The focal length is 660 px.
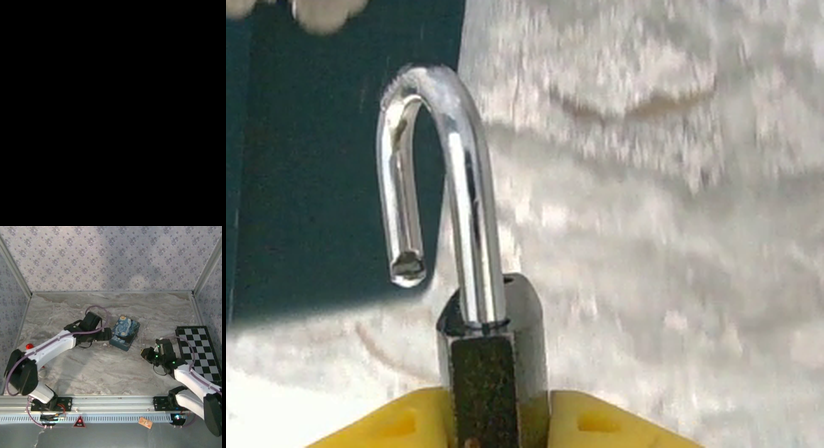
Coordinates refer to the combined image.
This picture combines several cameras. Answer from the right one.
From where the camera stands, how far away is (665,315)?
0.14 metres

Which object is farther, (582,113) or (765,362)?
(582,113)

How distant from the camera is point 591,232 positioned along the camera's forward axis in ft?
0.49

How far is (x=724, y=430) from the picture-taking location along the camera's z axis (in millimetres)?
133

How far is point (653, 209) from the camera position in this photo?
0.14 meters

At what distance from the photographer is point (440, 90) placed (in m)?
0.08

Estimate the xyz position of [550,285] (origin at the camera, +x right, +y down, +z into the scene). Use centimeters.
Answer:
(0.6, 1.4, 15.8)

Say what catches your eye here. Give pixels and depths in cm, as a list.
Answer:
- padlock [489,368]: 7.3 cm
- blue tin [338,113]: 14.7 cm

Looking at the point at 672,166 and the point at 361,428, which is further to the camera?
the point at 672,166

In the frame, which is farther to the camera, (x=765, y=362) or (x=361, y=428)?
(x=765, y=362)

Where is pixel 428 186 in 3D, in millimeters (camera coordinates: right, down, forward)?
(-26, -10, 175)

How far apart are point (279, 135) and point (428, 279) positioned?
6.5cm

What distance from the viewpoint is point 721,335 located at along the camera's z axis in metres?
0.13

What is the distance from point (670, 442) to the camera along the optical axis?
7.9 centimetres

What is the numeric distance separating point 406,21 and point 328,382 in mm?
129

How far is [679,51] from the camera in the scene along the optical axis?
0.432ft

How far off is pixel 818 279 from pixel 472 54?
0.10 metres

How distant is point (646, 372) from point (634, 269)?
2.2 centimetres
